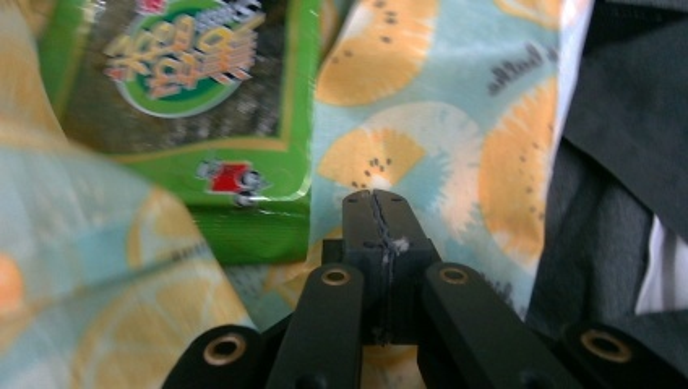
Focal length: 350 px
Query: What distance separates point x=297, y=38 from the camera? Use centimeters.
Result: 13.3 cm
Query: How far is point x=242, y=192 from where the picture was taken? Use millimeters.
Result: 118 mm
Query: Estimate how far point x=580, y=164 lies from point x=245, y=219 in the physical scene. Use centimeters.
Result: 17.7 cm
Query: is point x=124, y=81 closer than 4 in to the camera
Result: no
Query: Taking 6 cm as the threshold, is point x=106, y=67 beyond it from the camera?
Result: yes
